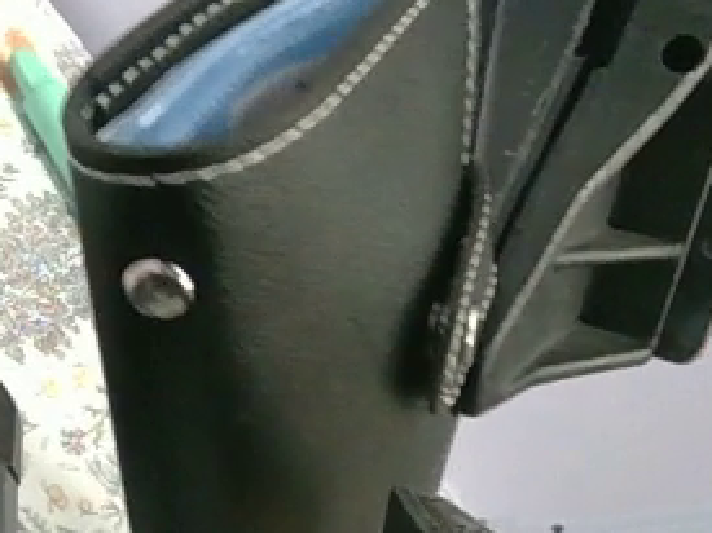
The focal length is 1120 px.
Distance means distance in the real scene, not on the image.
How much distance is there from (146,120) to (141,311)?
0.02 metres

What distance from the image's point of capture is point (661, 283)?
24.3cm

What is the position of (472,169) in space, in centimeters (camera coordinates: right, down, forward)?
(1.7, -1.4, 17.7)

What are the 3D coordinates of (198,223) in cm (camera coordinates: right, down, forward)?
(-1.7, -0.4, 11.7)

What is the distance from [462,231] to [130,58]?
0.06 meters

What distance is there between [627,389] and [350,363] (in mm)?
720

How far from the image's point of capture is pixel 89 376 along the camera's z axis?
0.63 metres

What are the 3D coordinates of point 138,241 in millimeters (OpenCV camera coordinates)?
(-23, -3, 118)

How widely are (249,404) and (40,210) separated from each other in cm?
58.1

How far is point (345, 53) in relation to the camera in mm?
133

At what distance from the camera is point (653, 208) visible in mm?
241

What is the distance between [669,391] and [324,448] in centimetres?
71.8

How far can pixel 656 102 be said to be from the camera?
0.700 ft

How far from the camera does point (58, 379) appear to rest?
0.61 metres

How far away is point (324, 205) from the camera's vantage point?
131 mm

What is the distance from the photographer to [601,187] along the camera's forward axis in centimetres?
22.1

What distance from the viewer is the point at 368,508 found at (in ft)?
0.54

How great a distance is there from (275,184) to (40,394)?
505 mm
